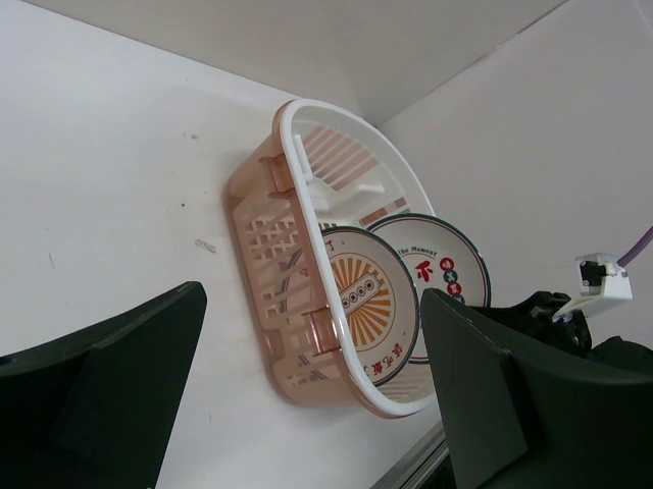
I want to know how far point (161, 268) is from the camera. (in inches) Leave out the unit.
18.1
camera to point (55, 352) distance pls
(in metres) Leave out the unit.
0.081
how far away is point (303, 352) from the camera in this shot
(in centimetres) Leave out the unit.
45.1
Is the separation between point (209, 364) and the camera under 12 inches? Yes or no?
no
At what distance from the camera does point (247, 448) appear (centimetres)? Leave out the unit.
45.7
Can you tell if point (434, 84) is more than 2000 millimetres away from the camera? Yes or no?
no
